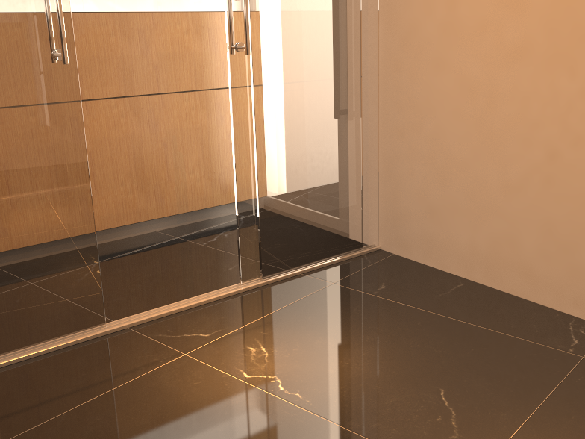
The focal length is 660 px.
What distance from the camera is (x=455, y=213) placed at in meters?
3.54

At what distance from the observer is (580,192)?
115 inches

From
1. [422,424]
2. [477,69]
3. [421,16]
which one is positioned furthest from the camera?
[421,16]

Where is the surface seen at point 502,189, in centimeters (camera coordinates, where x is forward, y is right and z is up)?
(326, 105, 15)

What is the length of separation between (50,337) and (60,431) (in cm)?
69

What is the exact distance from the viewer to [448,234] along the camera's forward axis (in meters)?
3.61

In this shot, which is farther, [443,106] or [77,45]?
[77,45]

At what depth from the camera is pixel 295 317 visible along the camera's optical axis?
3.18 m

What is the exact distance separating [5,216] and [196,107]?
1.99 m

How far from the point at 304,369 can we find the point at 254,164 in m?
1.18

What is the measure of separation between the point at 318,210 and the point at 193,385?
1400 millimetres

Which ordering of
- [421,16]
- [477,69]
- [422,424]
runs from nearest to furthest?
[422,424] → [477,69] → [421,16]

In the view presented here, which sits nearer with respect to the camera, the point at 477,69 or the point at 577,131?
the point at 577,131

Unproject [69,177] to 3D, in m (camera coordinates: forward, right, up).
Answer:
(2.87, -0.95, 0.18)

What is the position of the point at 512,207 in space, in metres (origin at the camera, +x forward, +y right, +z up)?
(3.23, 1.09, 0.06)

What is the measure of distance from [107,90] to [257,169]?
1.31 metres

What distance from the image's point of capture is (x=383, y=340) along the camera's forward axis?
2921 millimetres

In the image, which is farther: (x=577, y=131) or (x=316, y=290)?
(x=316, y=290)

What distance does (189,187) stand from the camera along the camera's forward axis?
4.62 m

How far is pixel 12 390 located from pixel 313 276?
1.62 meters

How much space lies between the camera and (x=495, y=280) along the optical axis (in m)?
3.40

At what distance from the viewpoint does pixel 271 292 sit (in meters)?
3.49

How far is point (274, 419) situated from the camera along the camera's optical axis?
7.80 ft
